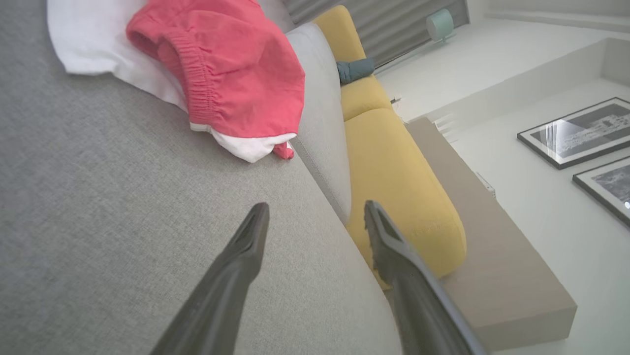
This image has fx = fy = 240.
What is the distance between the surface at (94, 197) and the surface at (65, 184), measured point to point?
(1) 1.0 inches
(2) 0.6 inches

2

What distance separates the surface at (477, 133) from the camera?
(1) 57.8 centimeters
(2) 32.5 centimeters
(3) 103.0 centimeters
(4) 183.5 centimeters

4

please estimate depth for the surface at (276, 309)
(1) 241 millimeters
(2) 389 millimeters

1

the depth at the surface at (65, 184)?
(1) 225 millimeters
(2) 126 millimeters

2

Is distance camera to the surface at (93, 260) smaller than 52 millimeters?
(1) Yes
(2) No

2

